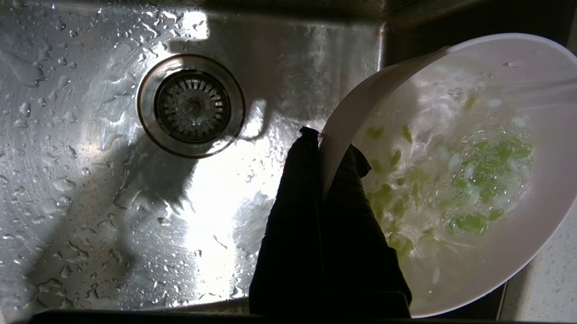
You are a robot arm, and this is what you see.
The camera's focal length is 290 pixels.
What width must the gripper clear to close on the drain at <191, 100>, in cm? Answer in JSON.
=> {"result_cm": 11.3}
Where along the depth axis is the drain at <191, 100>, counting from the camera, in cm? Answer in JSON.
=> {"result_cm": 32.5}
